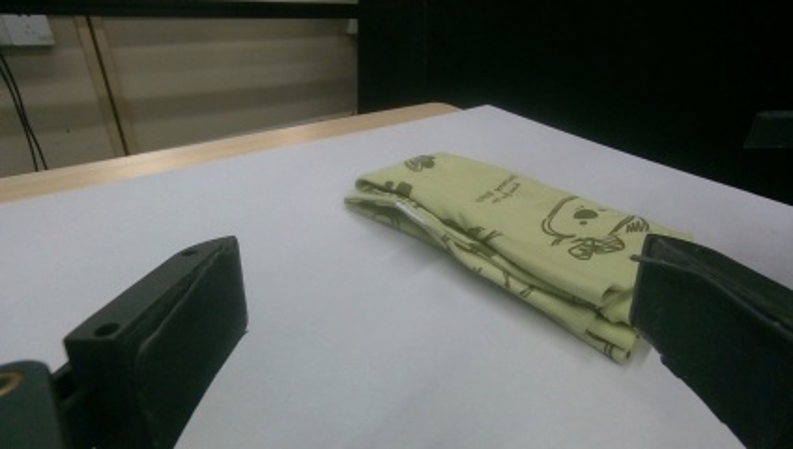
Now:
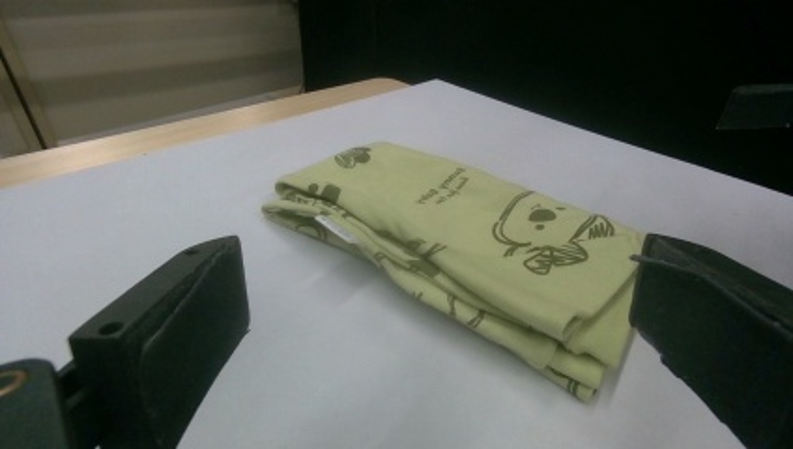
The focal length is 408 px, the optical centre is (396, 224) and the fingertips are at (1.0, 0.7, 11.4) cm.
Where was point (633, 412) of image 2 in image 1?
[661, 375]
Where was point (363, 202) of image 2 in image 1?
[431, 197]
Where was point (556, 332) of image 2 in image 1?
[595, 299]
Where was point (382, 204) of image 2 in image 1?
[447, 200]
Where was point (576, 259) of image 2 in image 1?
[615, 248]
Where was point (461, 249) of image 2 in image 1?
[514, 238]
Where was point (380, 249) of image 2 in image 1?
[446, 233]
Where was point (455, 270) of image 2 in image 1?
[510, 252]
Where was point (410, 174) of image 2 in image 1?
[470, 178]
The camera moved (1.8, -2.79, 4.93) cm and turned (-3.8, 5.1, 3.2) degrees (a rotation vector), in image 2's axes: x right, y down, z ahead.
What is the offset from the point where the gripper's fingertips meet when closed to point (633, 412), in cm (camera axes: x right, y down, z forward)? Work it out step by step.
Match in image 1: (661, 375)
Lens distortion: small
Corrected for the turn = (661, 375) rotated by (3.8, -5.1, -3.2) degrees = (614, 325)
Disparity in y = 325 - 412 = -87 px
Pixels from centre = 325 - 224 = 101 px
Depth = (focal length × move down - pixels from centre × move ahead) / disparity = (408 × (-2.79) - 101 × 4.93) / (-87) = (-1138.32 - 497.93) / (-87) = -1636.25 / (-87) = 18.8 cm
Right of the camera ≈ 11.0 cm
Down from the camera ≈ 8.8 cm
Offset = (right, down, depth) - fingertips = (11.0, 8.8, 18.8) - (1.0, 0.7, 11.4) = (10.0, 8.1, 7.4) cm
Between the fingers? no
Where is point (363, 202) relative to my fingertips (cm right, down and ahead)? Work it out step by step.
Match in image 1: (431, 197)
Lens distortion: small
Corrected for the turn = (431, 197) rotated by (3.8, -5.1, -3.2) degrees = (392, 169)
Disparity in y = 169 - 202 = -33 px
Pixels from centre = 169 - 224 = -55 px
Depth = (focal length × move down - pixels from centre × move ahead) / disparity = (408 × (-2.79) - (-55) × 4.93) / (-33) = (-1138.32 - (-271.15)) / (-33) = -867.17 / (-33) = 26.3 cm
Right of the camera = (x - centre x) × depth / focal length = (363 - 396) × 26.3 / 408 = -2.1 cm
Down from the camera = (y - centre y) × depth / focal length = (202 - 224) × 26.3 / 408 = -1.4 cm
Offset = (right, down, depth) - fingertips = (-2.1, -1.4, 26.3) - (1.0, 0.7, 11.4) = (-3.1, -2.1, 14.9) cm
Between the fingers? no
